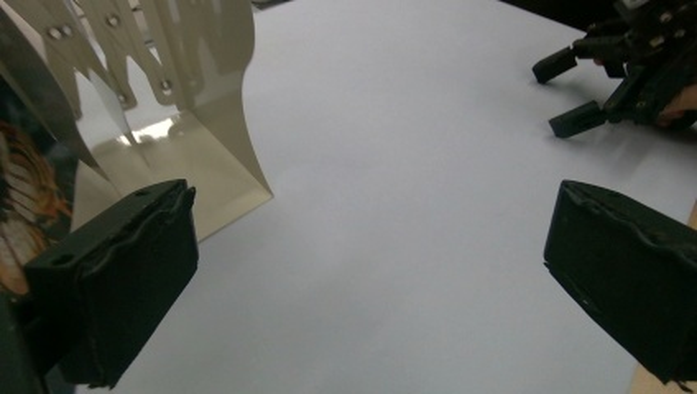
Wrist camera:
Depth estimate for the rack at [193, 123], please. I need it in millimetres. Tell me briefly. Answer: Maybe 318 mm.
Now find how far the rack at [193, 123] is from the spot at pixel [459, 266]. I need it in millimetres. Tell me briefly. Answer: Close to 254 mm.
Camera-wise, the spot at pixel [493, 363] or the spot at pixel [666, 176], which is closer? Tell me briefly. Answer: The spot at pixel [493, 363] is nearer the lens.
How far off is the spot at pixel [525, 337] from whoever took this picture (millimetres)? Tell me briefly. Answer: 219 mm from the camera.
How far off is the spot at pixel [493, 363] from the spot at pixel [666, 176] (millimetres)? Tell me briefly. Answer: My estimate is 255 mm.
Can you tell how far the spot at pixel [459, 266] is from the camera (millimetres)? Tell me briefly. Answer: Around 246 mm.
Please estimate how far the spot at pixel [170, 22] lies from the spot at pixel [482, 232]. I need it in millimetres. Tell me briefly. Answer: 271 mm or so.
